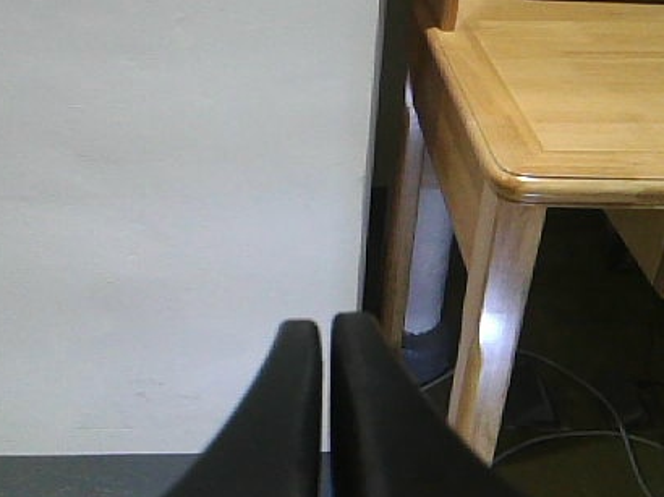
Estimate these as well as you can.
does the spot at (300, 135) sit closer to the lens than the spot at (546, 182) does
Answer yes or no.
Answer:
No.
Work out how far the spot at (300, 135) is from the spot at (546, 182). (in cm) Just the number.
Answer:
35.1
Let me know the depth of the spot at (614, 369). (in cm) Just the number.
Answer:
147.9
camera to the spot at (645, 483) distance pls
(in cm) Just the number.
Answer:
128.8
The spot at (646, 365) vs the spot at (13, 67): is the first one nearer the camera? Answer yes or no.
Answer:
No.
